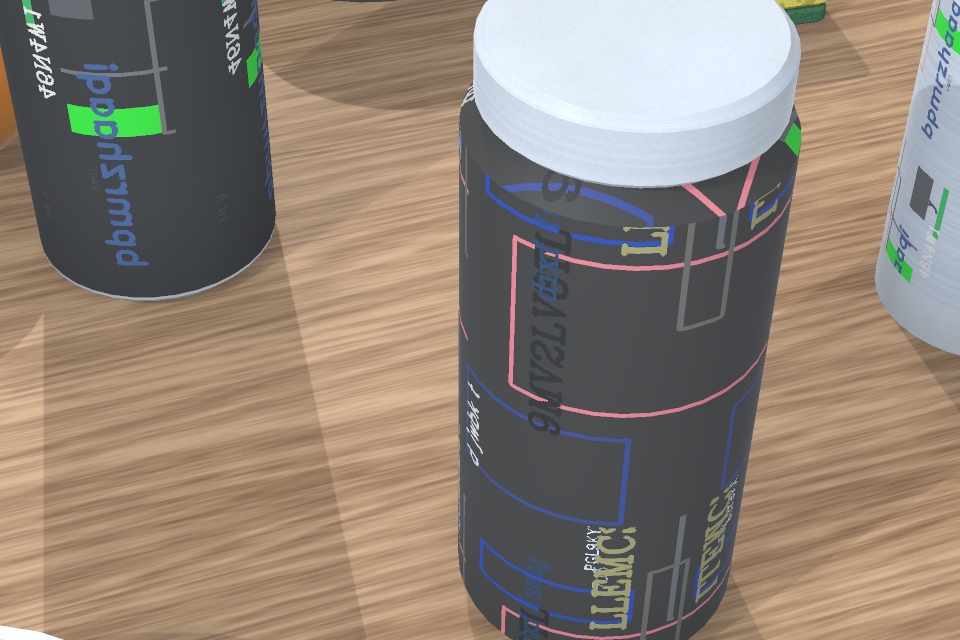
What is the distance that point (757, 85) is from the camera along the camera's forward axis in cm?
29.2

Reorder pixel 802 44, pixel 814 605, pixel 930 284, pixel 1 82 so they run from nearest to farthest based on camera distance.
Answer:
pixel 814 605
pixel 930 284
pixel 1 82
pixel 802 44

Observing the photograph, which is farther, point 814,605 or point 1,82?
point 1,82

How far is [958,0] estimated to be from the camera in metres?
0.41

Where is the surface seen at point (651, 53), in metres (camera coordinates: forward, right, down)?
(0.299, 0.030, -0.046)

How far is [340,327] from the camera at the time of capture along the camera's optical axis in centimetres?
46.7

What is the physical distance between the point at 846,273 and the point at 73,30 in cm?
22.0

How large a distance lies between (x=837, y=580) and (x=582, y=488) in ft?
0.31

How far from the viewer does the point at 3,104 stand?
0.49 metres

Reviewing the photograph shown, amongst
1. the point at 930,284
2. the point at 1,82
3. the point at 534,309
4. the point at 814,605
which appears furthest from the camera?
the point at 1,82

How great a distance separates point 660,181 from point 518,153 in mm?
27

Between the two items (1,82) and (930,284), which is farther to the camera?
(1,82)

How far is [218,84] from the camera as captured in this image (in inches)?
17.11

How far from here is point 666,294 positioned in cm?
30.6

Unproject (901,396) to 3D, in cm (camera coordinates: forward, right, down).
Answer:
(44.9, 10.9, 2.0)

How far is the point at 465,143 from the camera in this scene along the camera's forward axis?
0.31m

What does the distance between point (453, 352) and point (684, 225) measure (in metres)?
0.17

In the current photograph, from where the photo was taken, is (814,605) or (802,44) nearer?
(814,605)

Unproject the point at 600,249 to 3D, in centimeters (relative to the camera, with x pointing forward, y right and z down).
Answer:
(30.0, 2.1, -1.2)

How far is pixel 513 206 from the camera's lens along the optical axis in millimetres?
304

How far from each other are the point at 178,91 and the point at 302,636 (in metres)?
0.14

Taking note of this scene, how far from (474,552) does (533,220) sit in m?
0.10

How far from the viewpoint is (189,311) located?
1.545 ft
